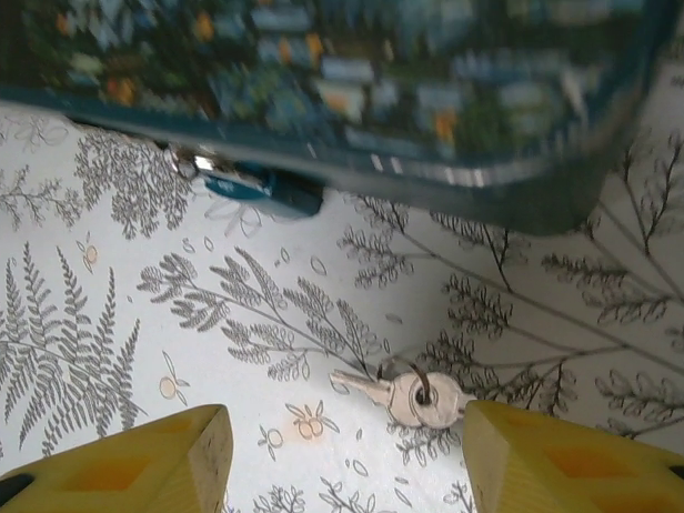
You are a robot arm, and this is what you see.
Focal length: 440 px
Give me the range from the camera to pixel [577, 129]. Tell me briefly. Somewhere near 3.6 cm.
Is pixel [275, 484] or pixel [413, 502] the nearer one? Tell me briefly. Looks like pixel [413, 502].
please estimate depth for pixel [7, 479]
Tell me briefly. 6.5 cm, roughly.
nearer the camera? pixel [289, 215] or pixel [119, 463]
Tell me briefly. Should be pixel [119, 463].
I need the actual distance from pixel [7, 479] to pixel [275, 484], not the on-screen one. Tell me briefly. About 8.8 cm apart.
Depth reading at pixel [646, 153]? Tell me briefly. Around 9.6 cm.
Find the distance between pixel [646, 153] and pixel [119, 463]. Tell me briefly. It's about 12.2 cm.
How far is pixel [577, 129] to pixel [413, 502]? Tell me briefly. It comes to 11.2 cm.
